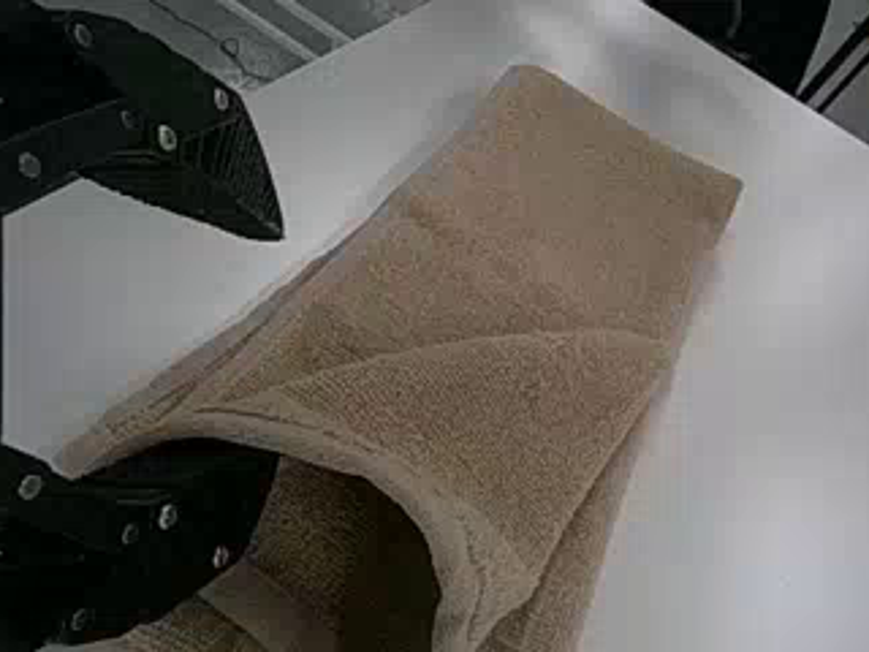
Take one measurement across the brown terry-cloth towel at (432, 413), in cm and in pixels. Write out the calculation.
Actual size ≈ 18.1 cm
Edge pixels: (310, 270), (588, 594)
Size in the image = √((588 - 310)² + (594 - 270)²) = 427 px
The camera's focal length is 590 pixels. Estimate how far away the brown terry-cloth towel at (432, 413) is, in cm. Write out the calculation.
Depth = focal length · actual size / size in the image = 590 · 18.1 / 427 = 25.0 cm
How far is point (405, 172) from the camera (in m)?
0.341
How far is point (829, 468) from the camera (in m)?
0.323
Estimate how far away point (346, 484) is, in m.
0.212
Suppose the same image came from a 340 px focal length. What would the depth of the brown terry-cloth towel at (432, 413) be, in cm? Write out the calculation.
Depth = focal length · actual size / size in the image = 340 · 18.1 / 427 = 14.4 cm
